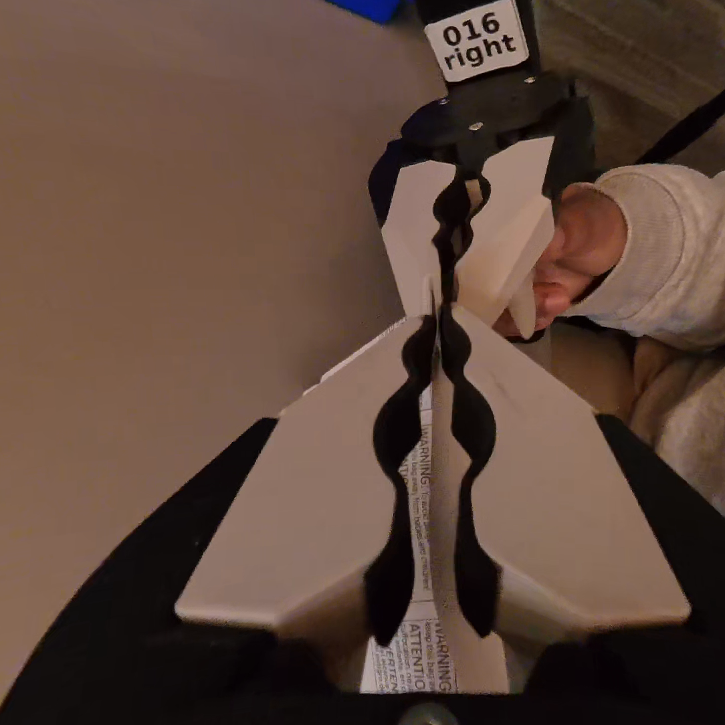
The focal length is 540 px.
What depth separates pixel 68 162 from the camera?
0.906ft

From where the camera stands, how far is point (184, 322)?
10.64 inches

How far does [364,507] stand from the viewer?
0.259ft

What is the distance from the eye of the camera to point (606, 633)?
5.9cm

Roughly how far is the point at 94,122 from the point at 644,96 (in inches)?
73.14

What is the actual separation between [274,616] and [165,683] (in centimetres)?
1.2

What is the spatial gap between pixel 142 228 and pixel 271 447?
0.219 meters

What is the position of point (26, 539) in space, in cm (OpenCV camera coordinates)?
(-12.5, 6.9, 22.7)

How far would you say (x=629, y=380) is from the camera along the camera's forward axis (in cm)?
40.2

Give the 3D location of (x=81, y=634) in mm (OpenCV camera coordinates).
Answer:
(-31, 32, 67)

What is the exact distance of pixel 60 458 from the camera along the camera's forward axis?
23.8 cm

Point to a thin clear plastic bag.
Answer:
(441,528)

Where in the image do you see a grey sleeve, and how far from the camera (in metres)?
(719, 243), 0.289 metres

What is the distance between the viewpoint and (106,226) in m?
0.272

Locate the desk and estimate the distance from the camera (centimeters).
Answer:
[73, 145], 28.0 centimeters

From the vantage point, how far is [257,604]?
0.068 metres
